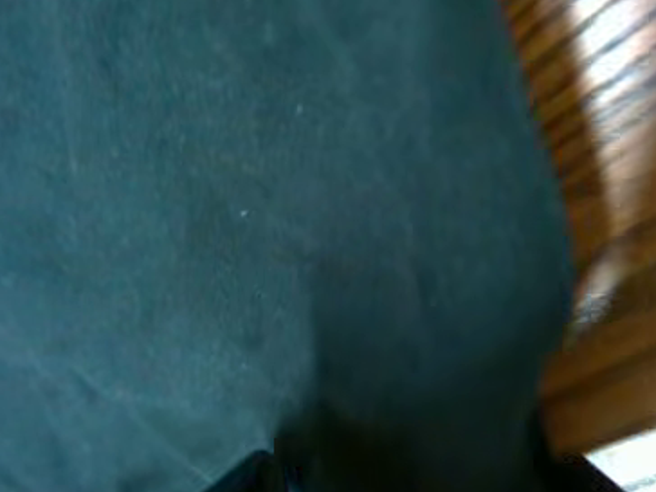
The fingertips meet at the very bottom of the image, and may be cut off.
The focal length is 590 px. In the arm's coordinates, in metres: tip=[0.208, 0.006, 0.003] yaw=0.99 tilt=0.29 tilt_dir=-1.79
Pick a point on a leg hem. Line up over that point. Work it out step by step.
Leg hem: at (437, 397)
Going straight down, the gripper lands at: (416, 469)
Gap right in the image ≈ 0.002 m
Gap up in the image ≈ 0.015 m
Image right, in the arm's axes = (cos(yaw), sin(yaw)) = (cos(0.99), sin(0.99)) = (0.549, 0.836)
Image up, in the arm's axes = (-sin(yaw), cos(yaw)) = (-0.836, 0.549)
Move = gap right × image right + gap up × image up = 0.002 × (0.549, 0.836) + 0.015 × (-0.836, 0.549) = (-0.011, 0.010) m
Target = tip + move = (0.208, 0.006) + (-0.011, 0.010) = (0.197, 0.016) m
Length of the move = √((-0.011)² + 0.010²) = 0.015 m
Lined up before the move (within 0.02 m)? 0.015 < 0.02, so yes
